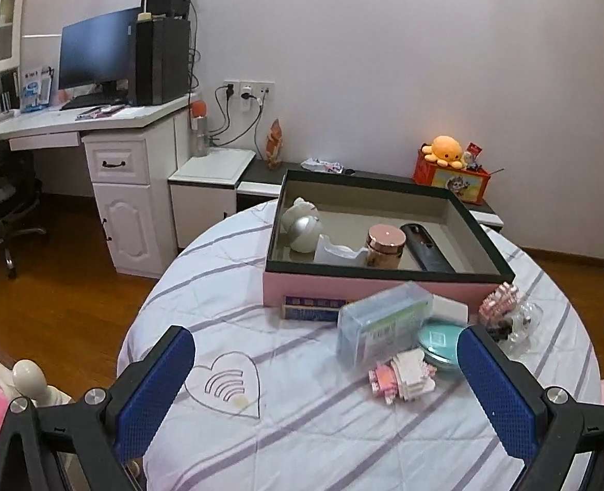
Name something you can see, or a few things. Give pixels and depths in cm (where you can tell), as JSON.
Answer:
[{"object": "pink box", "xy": [361, 291]}, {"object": "round striped table", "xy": [309, 438], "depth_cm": 21.0}, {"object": "clear plastic case", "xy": [382, 327]}, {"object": "white desk", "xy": [88, 118], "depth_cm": 95.3}, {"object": "white toy", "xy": [302, 227], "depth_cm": 38.0}, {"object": "teal round case", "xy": [439, 345], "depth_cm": 26.1}]

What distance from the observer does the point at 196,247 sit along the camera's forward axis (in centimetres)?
40.2

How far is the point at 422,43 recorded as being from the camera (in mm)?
1161

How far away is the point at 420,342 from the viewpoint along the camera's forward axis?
26.5 cm

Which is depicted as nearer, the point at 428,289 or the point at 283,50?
the point at 428,289

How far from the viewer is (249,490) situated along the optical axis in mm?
171

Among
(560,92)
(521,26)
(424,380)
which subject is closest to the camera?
(424,380)

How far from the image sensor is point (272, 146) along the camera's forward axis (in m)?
1.41

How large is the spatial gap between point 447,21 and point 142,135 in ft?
4.56

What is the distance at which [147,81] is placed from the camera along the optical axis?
1.04m

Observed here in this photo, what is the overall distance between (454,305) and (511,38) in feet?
5.17

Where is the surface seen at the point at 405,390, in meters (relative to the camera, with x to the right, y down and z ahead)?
(0.084, 0.120, 0.233)

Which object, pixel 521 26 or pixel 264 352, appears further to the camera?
pixel 521 26

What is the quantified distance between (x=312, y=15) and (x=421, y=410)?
1.48m

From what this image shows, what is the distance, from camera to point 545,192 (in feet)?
4.91

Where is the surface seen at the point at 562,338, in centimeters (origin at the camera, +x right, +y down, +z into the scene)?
(32.8, 12.3, 29.0)

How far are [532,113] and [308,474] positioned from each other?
1.84m

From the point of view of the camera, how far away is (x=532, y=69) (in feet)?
3.68
